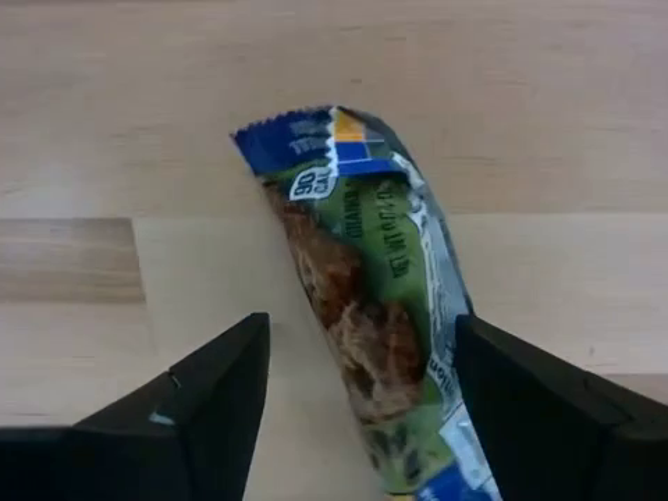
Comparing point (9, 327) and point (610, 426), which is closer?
point (610, 426)

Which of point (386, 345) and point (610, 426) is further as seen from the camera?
point (386, 345)

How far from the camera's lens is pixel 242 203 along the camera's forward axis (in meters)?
0.103

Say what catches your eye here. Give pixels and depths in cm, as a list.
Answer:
- blue-and-green wrapped bar (375, 279): 8.2 cm

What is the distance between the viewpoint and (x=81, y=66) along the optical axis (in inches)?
3.62

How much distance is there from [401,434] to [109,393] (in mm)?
80

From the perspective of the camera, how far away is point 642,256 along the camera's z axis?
0.110 meters

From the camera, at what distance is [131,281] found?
10.9 centimetres

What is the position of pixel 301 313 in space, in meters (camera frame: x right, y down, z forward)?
(-0.008, 0.016, 0.113)

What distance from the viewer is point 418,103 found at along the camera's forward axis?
96 millimetres

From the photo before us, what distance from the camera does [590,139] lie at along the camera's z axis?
0.100 metres

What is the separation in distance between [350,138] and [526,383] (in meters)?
0.050

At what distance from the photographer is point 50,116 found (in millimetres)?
95

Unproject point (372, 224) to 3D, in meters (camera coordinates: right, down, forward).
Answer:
(0.007, -0.004, 0.079)

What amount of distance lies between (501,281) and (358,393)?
0.153ft

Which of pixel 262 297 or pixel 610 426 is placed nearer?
pixel 610 426

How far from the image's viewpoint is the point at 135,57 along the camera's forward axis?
92mm
